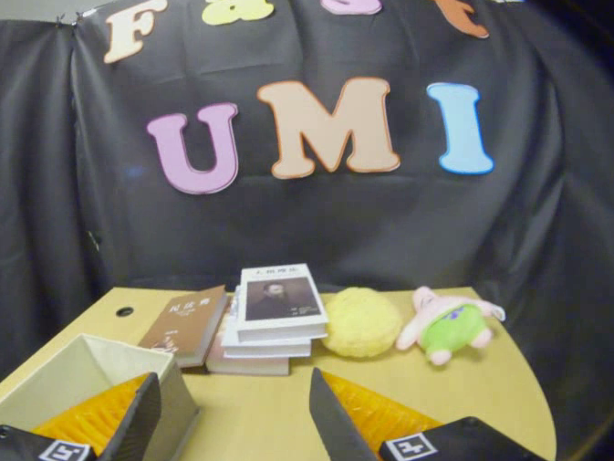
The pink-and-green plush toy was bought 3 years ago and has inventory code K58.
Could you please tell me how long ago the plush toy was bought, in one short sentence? The plush toy was bought 3 years ago.
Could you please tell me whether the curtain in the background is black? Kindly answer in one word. Yes
pixel x=5, y=219 further from lens than the lidless beige fabric storage box seen at x=76, y=375 Yep.
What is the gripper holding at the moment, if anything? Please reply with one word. Nothing
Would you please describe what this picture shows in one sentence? An open gripper faces a light wooden table with books, a fluffy yellow round object, a pink-and-green plush toy and an open beige box, in front of a black curtain decorated with colourful letters.
